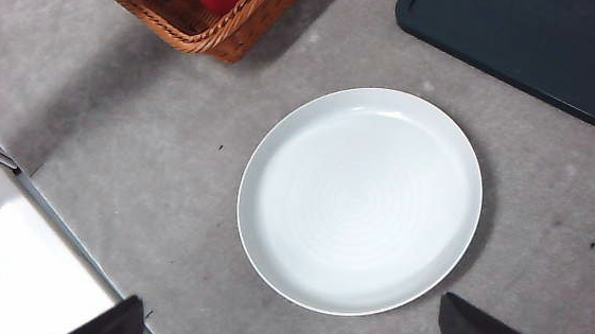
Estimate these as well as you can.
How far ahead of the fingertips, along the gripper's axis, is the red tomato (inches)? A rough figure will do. 16
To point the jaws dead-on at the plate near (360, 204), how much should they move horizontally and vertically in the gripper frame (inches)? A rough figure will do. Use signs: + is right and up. (2, -3)
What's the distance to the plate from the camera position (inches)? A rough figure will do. 15
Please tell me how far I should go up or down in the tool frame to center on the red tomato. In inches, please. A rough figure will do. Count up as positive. 3
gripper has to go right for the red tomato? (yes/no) no
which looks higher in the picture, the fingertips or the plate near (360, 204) the plate near (360, 204)
